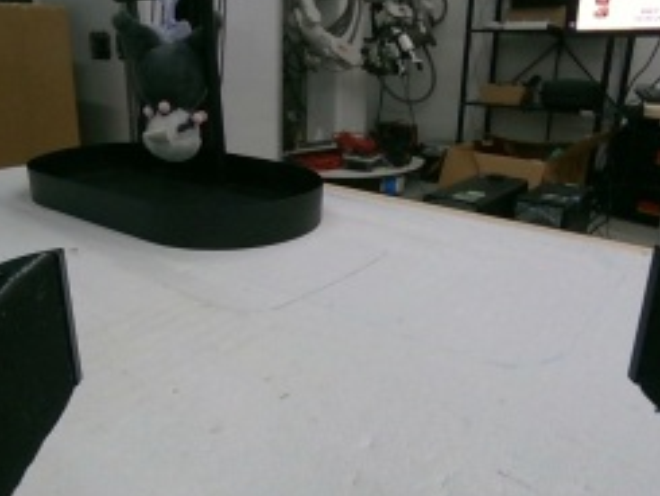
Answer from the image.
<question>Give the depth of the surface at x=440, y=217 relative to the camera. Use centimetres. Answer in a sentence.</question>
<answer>The estimated depth of the surface at x=440, y=217 from the camera is 47.7 centimetres.</answer>
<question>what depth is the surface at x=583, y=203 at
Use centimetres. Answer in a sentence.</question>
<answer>The estimated depth of the surface at x=583, y=203 from the camera is 178.4 centimetres.</answer>
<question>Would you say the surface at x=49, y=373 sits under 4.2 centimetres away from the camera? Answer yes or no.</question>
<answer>no</answer>
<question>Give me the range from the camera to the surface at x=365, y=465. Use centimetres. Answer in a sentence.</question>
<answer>The camera is separated from the surface at x=365, y=465 by 19.8 centimetres.</answer>
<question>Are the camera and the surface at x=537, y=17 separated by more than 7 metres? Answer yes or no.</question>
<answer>no</answer>
